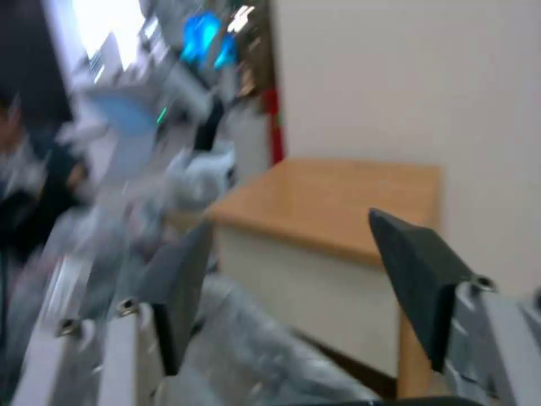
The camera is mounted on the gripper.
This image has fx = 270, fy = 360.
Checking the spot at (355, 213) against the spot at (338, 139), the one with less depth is the spot at (355, 213).
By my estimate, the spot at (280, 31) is 74.3 cm from the camera.
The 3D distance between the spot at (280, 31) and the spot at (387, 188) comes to 44.0 cm.
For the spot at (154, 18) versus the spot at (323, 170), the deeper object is the spot at (154, 18).
